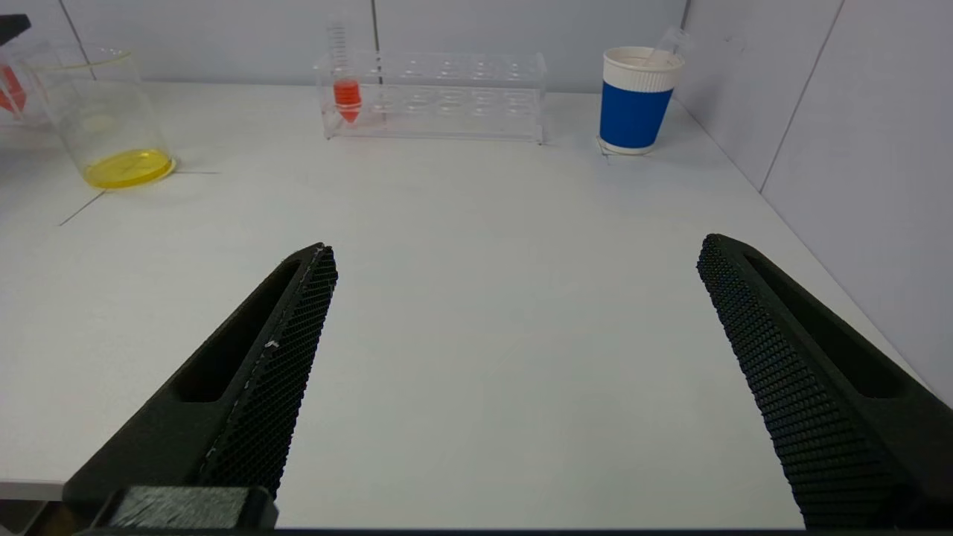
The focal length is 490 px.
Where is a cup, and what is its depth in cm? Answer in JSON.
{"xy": [636, 83], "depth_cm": 45.2}
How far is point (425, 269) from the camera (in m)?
0.350
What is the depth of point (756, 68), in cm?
46.0
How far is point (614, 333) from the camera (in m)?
0.303
